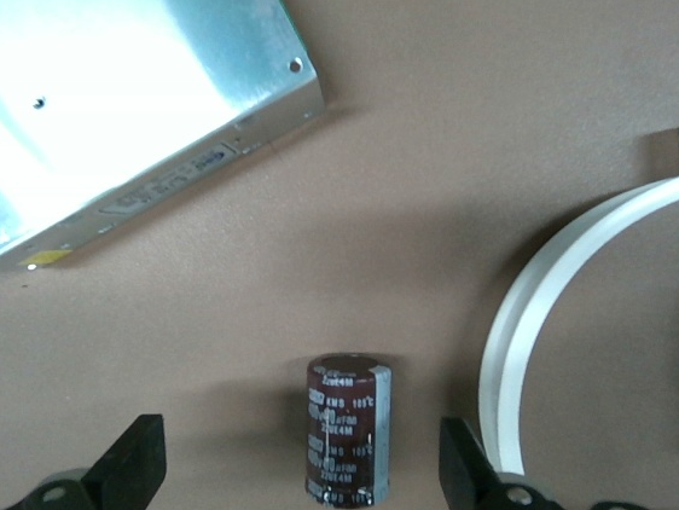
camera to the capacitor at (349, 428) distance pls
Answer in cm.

15.4

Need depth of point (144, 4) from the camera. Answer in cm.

13.8

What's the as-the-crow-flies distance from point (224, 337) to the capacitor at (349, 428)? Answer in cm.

6.2

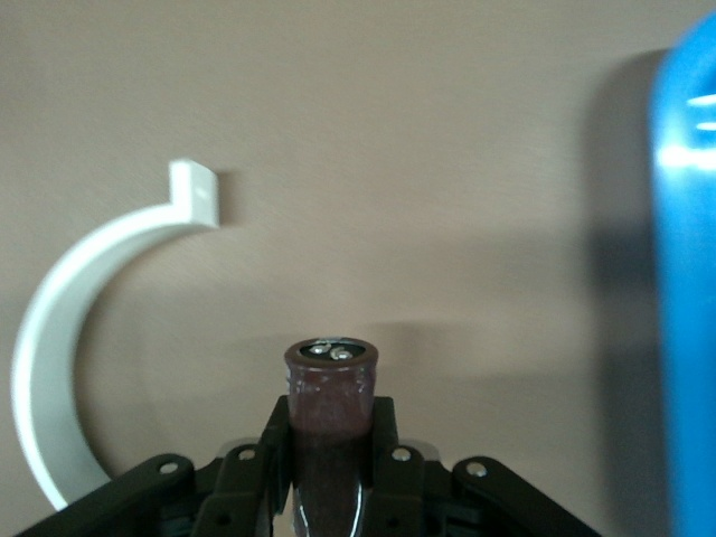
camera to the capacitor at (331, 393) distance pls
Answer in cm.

12.7

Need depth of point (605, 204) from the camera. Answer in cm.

18.6

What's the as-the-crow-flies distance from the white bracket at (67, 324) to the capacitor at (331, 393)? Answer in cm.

14.4

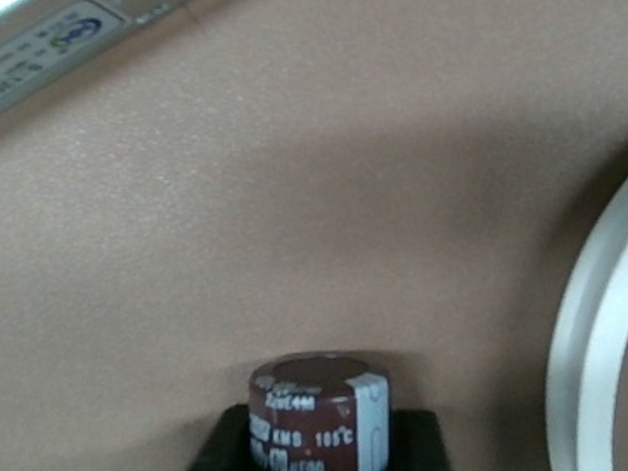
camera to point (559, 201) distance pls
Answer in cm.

14.9

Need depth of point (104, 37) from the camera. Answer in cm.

14.8

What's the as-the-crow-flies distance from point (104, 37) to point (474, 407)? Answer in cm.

11.8

